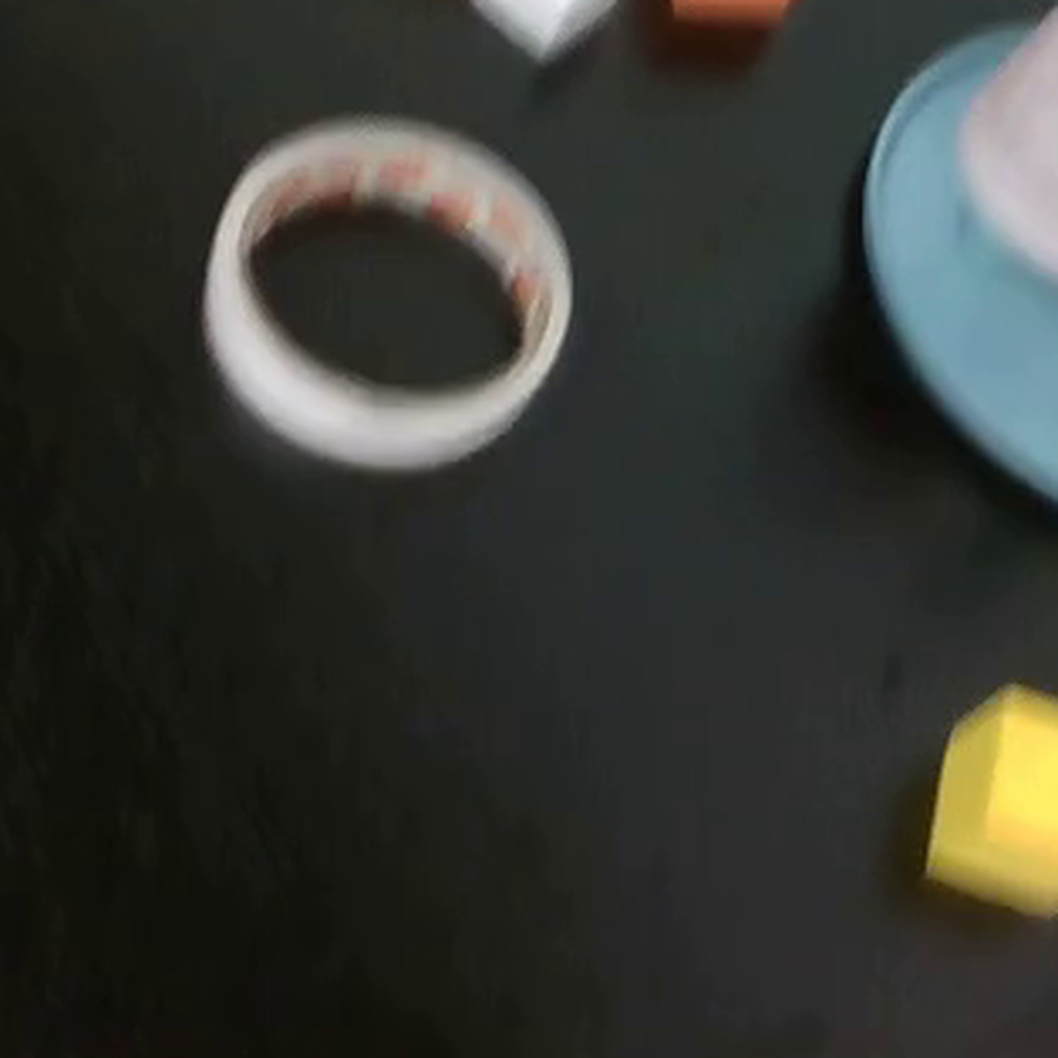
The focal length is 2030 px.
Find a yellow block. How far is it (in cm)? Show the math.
Location: (1032, 780)
Edges: (1006, 903), (1057, 701)
Apparent size = √((1057 − 1006)² + (903 − 701)²) = 208 px
Physical size ≈ 5.2 cm
Distance from the camera = focal length × physical size / apparent size = 2030 × 5.2 / 208 = 50.8 cm
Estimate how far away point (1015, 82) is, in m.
0.544
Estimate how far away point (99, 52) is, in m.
0.528
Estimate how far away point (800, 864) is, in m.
0.485
